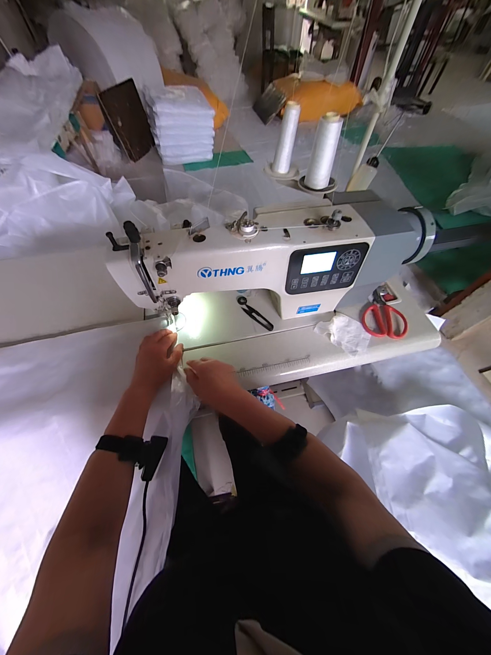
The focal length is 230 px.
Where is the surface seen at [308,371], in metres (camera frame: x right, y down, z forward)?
(0.144, 0.100, 0.518)

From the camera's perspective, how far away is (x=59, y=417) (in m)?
0.451

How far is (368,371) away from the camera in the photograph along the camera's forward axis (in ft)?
2.549

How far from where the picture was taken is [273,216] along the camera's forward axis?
1.378 ft

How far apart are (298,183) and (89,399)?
33.28 inches

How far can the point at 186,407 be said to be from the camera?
1.444ft

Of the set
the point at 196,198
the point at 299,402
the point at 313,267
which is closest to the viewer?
the point at 313,267

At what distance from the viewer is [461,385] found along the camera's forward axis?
70.5 centimetres

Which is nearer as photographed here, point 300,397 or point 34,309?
point 34,309

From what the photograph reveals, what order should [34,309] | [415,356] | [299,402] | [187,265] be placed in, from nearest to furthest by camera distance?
1. [187,265]
2. [34,309]
3. [415,356]
4. [299,402]

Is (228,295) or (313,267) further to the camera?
(228,295)

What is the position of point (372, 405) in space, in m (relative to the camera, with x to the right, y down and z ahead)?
(0.432, 0.264, 0.770)

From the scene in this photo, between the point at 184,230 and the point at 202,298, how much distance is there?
0.225 metres

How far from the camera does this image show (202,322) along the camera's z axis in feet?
1.868

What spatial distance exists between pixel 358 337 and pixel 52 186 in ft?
4.734

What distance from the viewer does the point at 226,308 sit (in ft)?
1.916

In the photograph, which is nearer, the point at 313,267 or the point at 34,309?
the point at 313,267

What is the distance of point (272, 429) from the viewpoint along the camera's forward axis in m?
0.384

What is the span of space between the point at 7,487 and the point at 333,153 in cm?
110.6

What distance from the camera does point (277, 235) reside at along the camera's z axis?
398 millimetres

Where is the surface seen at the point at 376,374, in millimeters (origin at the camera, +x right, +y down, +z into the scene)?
(432, 156, 748)

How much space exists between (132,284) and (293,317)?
0.369 m

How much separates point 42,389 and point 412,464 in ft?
2.824
